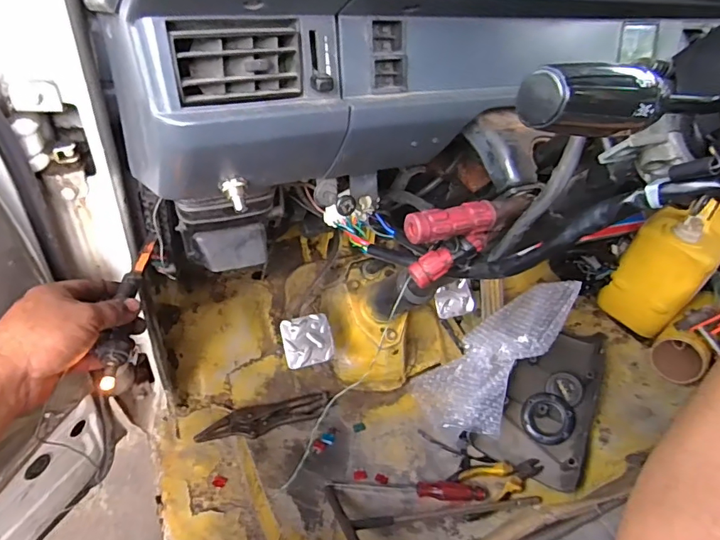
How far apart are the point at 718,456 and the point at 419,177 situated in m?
0.409

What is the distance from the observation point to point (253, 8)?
0.283 meters

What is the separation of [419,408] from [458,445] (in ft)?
0.288

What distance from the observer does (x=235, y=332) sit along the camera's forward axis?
0.818 meters

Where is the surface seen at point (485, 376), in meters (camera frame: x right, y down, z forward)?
(0.223, 0.188, 0.835)

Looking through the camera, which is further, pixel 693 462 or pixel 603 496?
pixel 603 496

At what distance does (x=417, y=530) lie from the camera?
687mm

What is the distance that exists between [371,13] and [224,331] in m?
0.612

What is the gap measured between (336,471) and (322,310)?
277 mm

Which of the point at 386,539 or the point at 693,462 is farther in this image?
the point at 386,539

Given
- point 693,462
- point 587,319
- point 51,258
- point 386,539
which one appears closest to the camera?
point 693,462

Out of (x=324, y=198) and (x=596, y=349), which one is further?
(x=596, y=349)

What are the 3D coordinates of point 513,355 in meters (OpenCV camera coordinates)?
(0.242, 0.134, 0.740)

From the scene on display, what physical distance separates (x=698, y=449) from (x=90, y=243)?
2.013 feet

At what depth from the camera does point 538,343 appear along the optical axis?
0.708 meters

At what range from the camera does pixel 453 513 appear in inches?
27.56

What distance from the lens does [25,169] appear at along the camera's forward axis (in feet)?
1.487

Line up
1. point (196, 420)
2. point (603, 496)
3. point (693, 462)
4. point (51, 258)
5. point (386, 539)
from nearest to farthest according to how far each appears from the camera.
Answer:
point (693, 462)
point (603, 496)
point (51, 258)
point (386, 539)
point (196, 420)

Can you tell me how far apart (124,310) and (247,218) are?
16.0 cm

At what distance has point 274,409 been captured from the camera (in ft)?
2.607

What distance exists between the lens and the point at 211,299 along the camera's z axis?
32.25 inches

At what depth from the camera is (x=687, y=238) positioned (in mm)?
838

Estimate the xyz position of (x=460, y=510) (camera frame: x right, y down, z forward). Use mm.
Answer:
(149, 358, 701)
